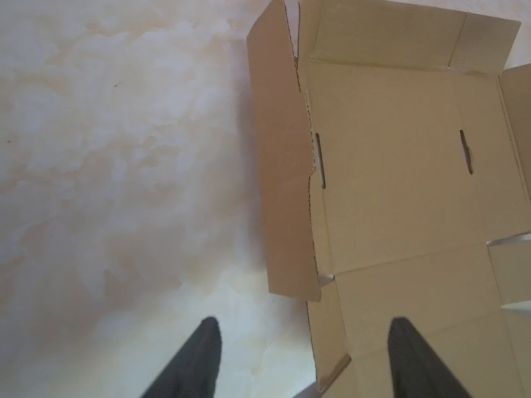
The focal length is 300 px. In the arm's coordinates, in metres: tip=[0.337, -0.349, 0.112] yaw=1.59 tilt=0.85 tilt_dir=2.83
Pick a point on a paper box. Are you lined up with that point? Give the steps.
Paper box: at (392, 173)
Spot straight below the gripper: (243, 306)
Offset right in the image: about 0.116 m
Offset up in the image: about 0.089 m
Image right, in the arm's axes = (cos(yaw), sin(yaw)) = (cos(1.59), sin(1.59)) = (-0.019, 1.000)
Image up, in the arm's axes = (-sin(yaw), cos(yaw)) = (-1.000, -0.019)
Move = offset right * image right + offset up * image up = 0.116 * (-0.019, 1.000) + 0.089 * (-1.000, -0.019) = (-0.091, 0.114) m
New position = tip + move = (0.337, -0.349) + (-0.091, 0.114) = (0.246, -0.235) m
Length of the move = sqrt((-0.091)^2 + 0.114^2) = 0.146 m
Lined up (within 0.02 m)? 0.146 >= 0.02, so no
